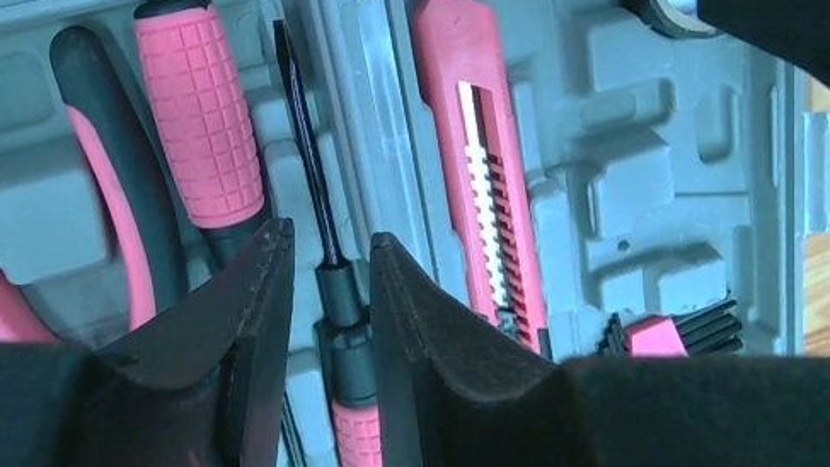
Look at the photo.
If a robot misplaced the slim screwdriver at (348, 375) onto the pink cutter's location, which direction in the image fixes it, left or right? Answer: left
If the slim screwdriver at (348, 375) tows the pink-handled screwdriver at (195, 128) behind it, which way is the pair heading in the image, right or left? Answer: right
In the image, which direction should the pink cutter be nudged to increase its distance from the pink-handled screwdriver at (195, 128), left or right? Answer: right
